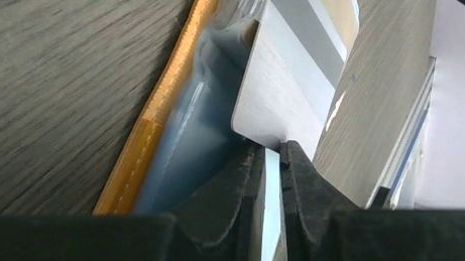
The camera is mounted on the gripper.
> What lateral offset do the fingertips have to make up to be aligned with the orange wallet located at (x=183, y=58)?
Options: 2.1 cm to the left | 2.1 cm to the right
2.1 cm to the left
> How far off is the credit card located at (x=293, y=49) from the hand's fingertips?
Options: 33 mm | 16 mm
33 mm
